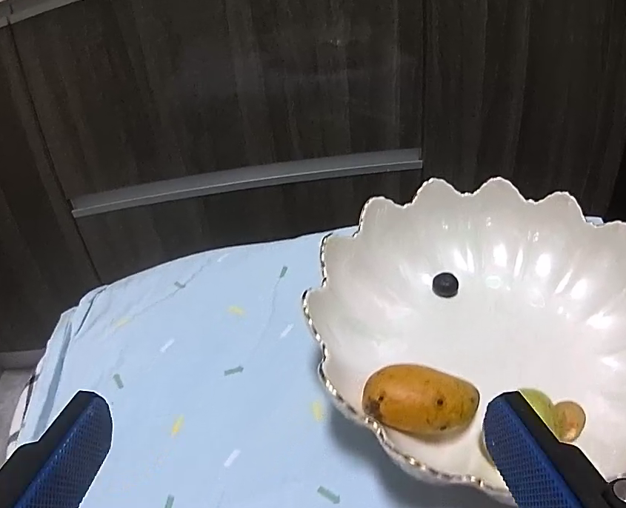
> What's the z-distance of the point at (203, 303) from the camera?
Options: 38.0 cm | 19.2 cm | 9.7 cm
38.0 cm
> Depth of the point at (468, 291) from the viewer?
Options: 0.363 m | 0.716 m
0.363 m
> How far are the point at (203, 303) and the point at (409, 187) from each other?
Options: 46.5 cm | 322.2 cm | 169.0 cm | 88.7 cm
46.5 cm
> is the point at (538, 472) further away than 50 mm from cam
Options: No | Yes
Yes
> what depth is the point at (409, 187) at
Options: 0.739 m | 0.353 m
0.739 m
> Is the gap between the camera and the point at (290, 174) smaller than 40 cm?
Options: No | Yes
No
